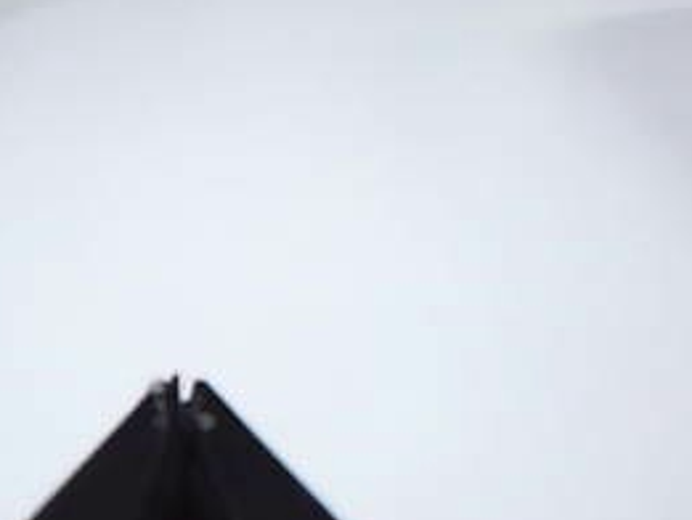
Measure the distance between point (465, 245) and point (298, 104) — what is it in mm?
90

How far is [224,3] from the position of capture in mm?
457

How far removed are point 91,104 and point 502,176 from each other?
0.14m

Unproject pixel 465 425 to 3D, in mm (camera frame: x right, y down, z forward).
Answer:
(26, 37, 281)

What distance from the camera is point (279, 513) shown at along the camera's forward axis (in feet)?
0.33

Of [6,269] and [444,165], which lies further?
[444,165]

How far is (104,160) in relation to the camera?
36.3 cm

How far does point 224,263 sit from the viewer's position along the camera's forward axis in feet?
1.06

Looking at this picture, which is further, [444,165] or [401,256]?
[444,165]

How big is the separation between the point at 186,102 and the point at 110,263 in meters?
0.09

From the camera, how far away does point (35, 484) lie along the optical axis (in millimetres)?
258

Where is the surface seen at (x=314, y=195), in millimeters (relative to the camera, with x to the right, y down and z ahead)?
(-9, -19, 354)

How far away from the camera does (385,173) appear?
0.36m

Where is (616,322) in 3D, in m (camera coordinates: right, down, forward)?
(0.066, 0.015, 0.313)

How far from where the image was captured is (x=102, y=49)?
1.387 ft

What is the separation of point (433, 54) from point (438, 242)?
0.372 ft

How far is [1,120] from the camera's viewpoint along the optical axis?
1.245ft

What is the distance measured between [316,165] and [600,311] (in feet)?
0.32

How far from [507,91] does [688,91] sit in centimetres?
5.8

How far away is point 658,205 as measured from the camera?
0.36 metres
